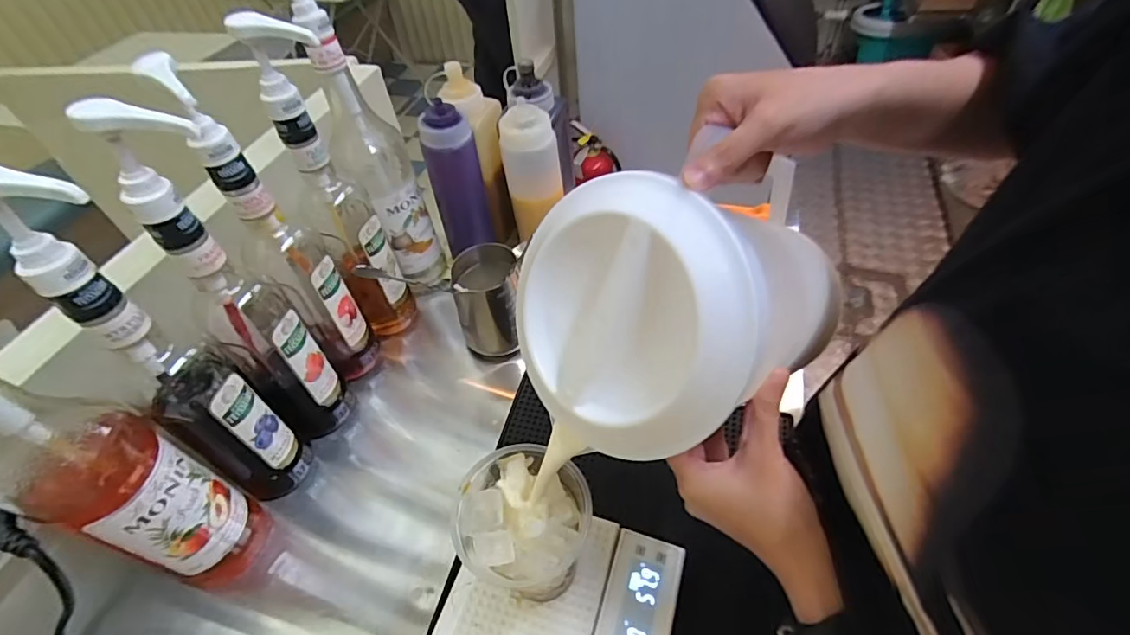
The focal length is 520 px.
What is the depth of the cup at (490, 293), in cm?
62.0
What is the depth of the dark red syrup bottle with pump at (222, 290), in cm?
46.8
